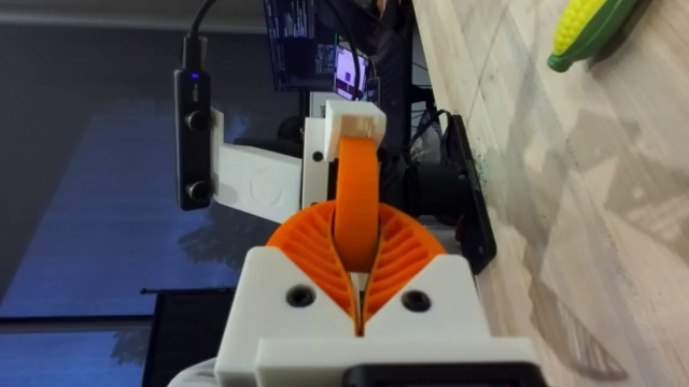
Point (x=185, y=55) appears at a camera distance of 308 millimetres.
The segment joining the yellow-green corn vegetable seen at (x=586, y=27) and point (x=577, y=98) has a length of 60 millimetres.
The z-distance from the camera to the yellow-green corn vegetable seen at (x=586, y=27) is 234 millimetres.
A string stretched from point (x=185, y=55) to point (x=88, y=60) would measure 2618 millimetres.
